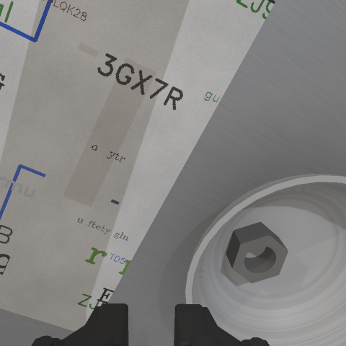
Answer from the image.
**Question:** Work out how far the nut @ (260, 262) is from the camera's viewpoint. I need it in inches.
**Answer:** 8.3 inches, roughly.

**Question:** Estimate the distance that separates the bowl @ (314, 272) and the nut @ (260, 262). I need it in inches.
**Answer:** I get 1.5 inches.

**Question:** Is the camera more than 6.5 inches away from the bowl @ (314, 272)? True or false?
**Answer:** True.

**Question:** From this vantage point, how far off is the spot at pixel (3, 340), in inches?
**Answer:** About 8.8 inches from the camera.

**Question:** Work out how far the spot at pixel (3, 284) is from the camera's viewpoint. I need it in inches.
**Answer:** The depth is 8.2 inches.

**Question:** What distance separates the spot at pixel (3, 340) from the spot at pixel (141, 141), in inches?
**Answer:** 5.7 inches or so.

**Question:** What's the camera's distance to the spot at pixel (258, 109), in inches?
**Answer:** Around 7.4 inches.

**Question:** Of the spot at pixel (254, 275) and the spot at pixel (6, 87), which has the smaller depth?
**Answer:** The spot at pixel (6, 87), it seems.

